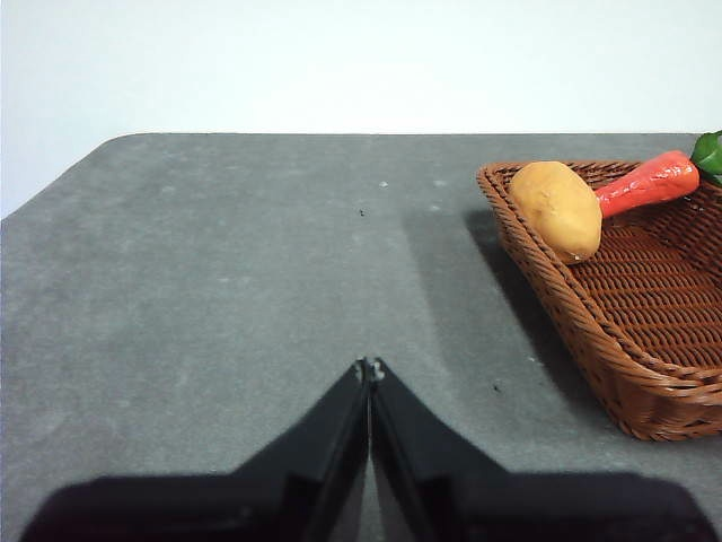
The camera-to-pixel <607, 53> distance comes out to 27.8 in.
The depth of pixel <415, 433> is 3.6 in.
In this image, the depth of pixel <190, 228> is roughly 18.4 in.
